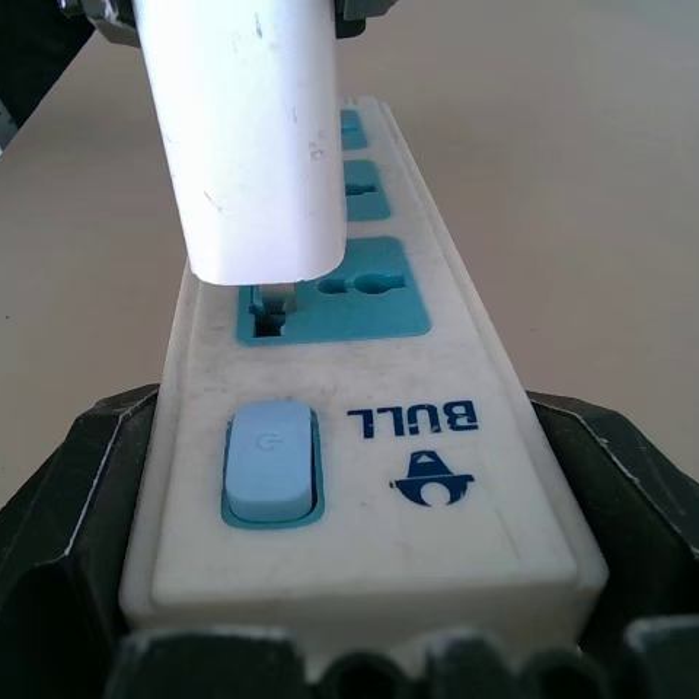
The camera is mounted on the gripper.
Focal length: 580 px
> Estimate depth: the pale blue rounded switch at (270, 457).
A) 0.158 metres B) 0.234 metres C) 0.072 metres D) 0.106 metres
C) 0.072 metres
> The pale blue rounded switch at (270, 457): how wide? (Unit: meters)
0.011 metres.
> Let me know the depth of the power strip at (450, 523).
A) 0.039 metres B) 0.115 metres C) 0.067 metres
C) 0.067 metres
